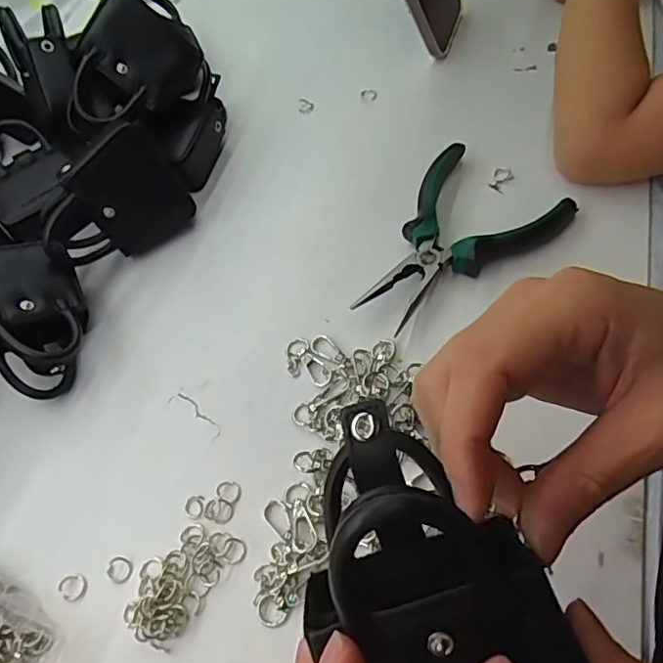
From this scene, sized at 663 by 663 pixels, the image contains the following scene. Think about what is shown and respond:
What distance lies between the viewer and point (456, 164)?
1.349 feet

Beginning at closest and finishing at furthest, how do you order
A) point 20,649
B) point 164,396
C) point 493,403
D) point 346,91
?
point 493,403 < point 20,649 < point 164,396 < point 346,91

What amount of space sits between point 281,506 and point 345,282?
0.495ft

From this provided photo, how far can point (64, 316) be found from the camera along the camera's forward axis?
35.1cm

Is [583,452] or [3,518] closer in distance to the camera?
[583,452]

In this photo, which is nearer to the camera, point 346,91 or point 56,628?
point 56,628

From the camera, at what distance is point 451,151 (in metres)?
0.41

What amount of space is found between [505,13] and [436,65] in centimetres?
8.1

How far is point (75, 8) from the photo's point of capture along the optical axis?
1.964 feet

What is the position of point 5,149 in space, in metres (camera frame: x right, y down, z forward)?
(-0.286, -0.160, 0.493)

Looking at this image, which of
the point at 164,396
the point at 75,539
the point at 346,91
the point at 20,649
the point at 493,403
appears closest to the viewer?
the point at 493,403

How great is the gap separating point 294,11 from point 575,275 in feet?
1.59

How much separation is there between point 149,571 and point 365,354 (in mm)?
168

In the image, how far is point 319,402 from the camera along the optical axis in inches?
13.08

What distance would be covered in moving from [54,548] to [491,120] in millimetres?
414

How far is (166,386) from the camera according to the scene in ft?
1.16

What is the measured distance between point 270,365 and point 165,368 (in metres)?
0.07

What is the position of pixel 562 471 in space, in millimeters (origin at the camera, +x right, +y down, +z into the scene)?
(67, 40, 164)

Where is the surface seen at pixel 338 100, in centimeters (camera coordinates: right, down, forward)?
(0.6, -19.2, 46.9)

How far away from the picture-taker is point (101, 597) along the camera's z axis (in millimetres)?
294

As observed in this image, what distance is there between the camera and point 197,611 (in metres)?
0.29

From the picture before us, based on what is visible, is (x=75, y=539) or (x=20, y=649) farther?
(x=75, y=539)

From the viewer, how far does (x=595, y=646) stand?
164 millimetres
